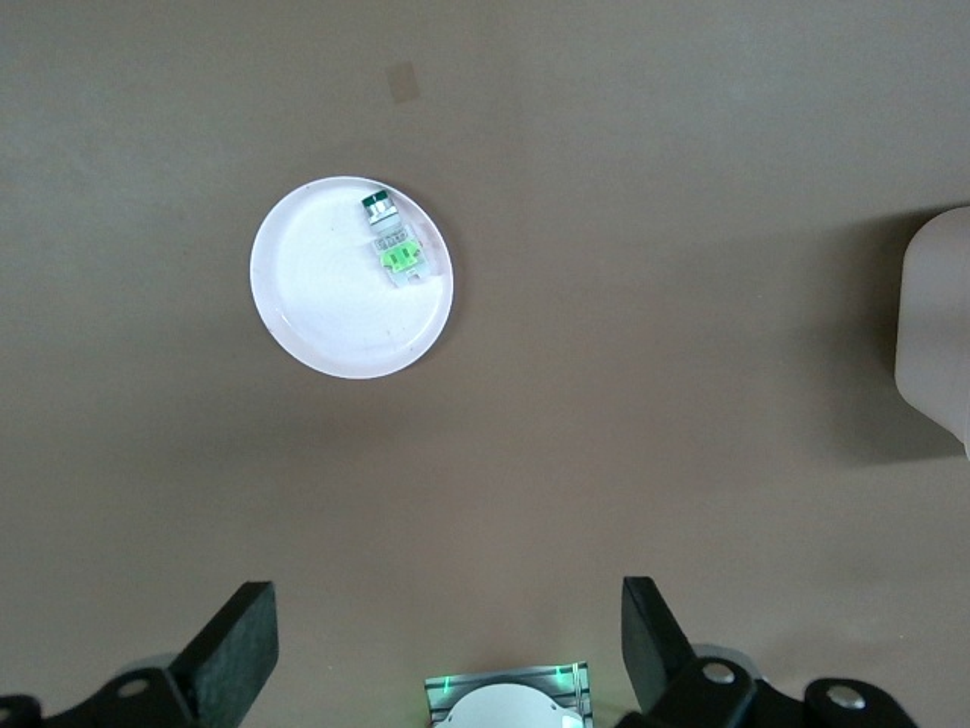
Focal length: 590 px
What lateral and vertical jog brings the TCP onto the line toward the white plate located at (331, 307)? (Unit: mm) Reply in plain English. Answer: In its own frame, the gripper should go toward the white plate by 141 millimeters left and 88 millimeters up.
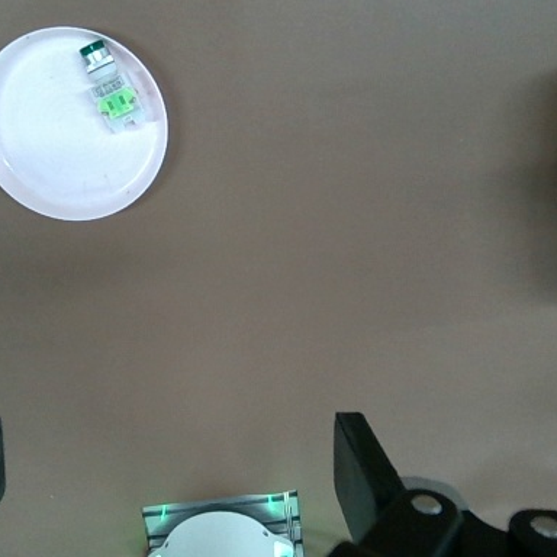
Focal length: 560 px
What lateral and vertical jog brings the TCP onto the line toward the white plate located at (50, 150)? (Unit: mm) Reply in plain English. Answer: In its own frame, the gripper should go toward the white plate by 147 millimeters left and 92 millimeters up.
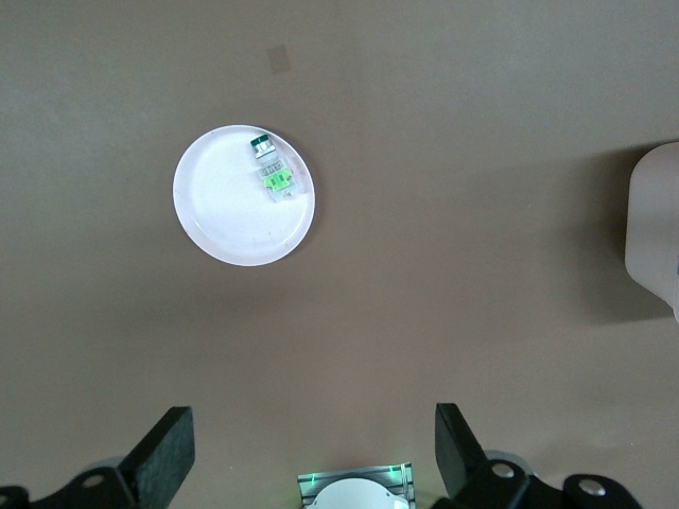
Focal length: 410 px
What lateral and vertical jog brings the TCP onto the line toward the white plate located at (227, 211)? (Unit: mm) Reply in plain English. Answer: In its own frame, the gripper should go toward the white plate by 147 millimeters left and 92 millimeters up.
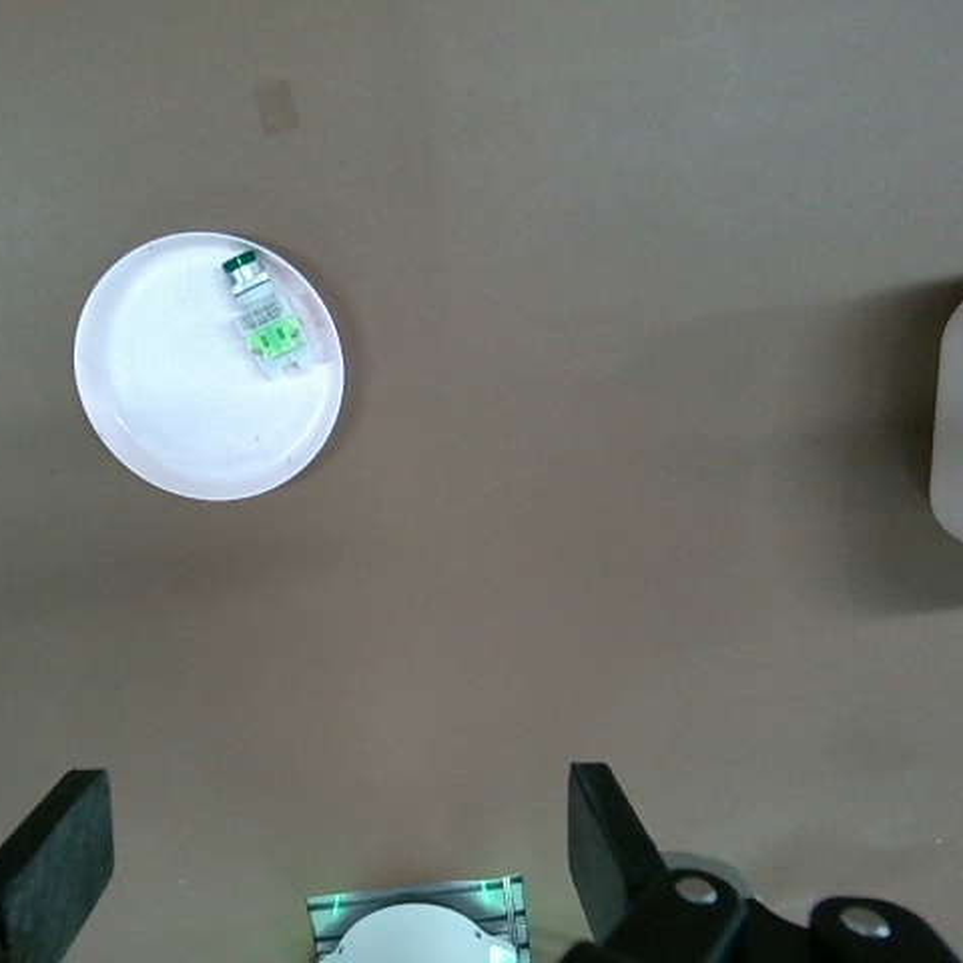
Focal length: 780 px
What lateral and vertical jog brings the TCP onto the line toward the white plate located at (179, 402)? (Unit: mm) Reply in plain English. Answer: In its own frame, the gripper should go toward the white plate by 144 millimeters left and 90 millimeters up.
